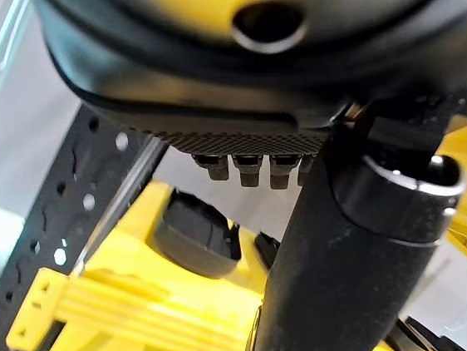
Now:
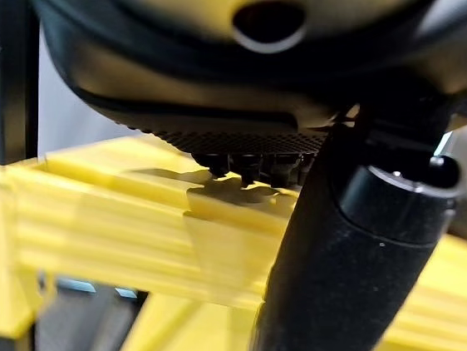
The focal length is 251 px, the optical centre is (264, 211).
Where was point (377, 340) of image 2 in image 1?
on the gripper
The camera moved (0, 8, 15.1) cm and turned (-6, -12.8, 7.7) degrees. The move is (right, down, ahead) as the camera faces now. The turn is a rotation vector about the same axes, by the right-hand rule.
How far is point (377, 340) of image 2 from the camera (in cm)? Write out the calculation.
Match in image 1: it moves with the camera, so can't triangulate
Estimated depth ≈ 7.2 cm
